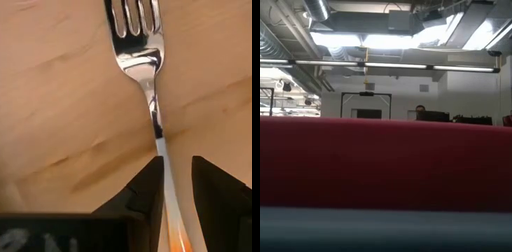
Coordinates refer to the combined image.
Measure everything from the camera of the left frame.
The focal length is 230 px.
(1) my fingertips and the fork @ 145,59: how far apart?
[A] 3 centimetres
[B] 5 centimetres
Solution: B
